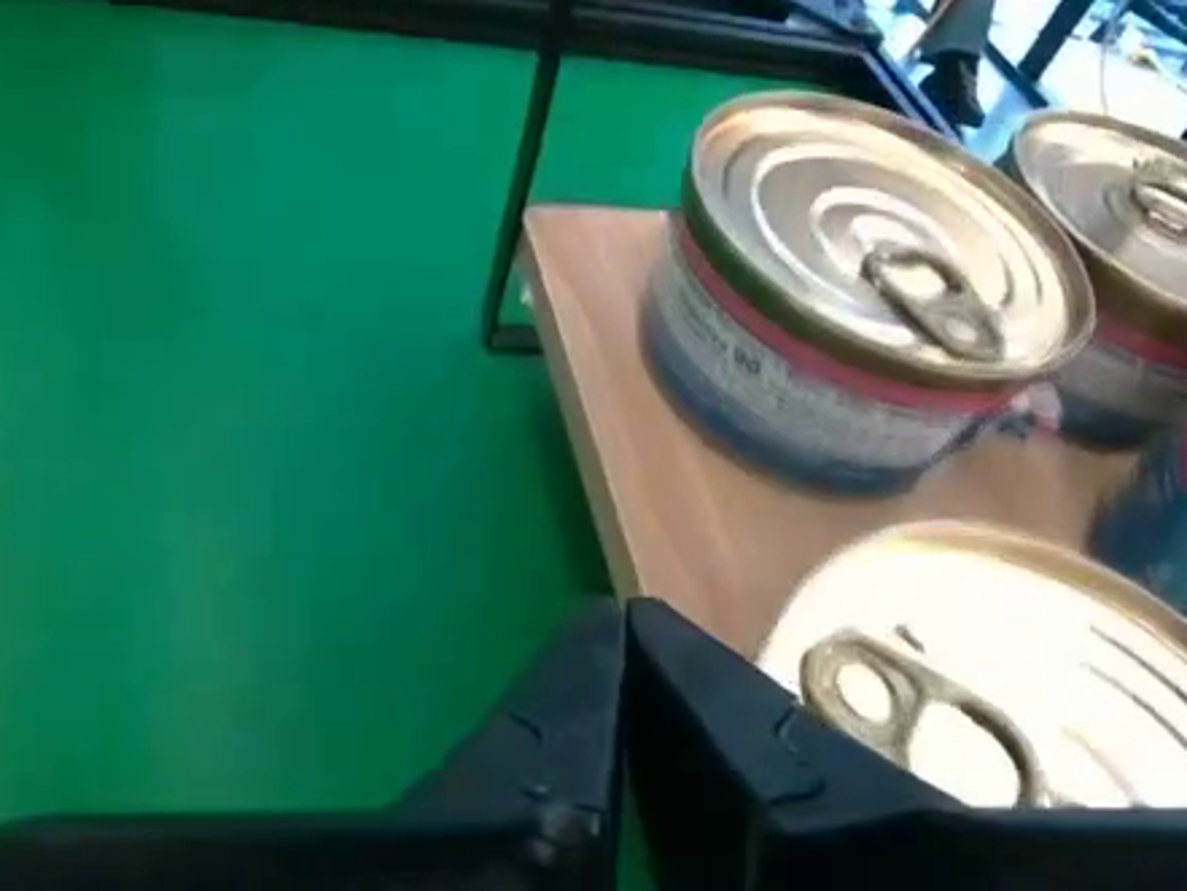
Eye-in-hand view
I'm about to grab the silver-lidded can near (868,302). How wide is it?
(1) 3 centimetres (2) 7 centimetres
=> 2
